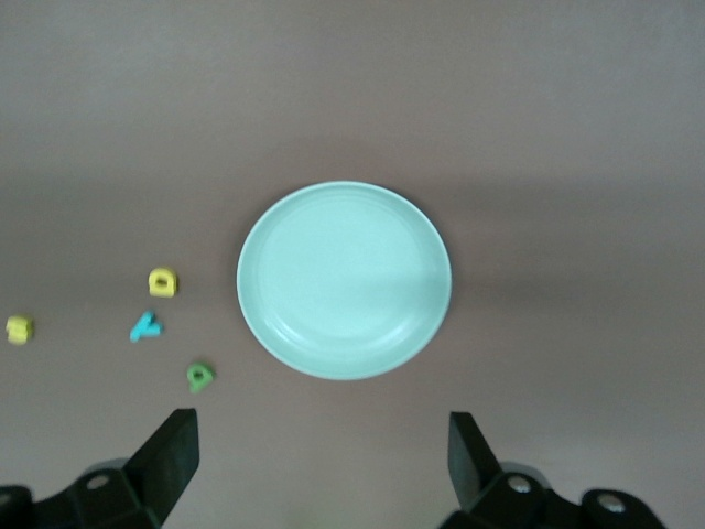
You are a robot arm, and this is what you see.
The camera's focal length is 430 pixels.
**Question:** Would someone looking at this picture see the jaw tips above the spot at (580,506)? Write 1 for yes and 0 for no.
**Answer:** 1

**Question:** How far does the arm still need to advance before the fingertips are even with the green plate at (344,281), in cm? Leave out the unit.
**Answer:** 25.5

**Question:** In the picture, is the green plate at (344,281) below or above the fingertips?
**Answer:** above

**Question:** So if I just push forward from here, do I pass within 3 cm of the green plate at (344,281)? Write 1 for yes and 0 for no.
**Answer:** 1

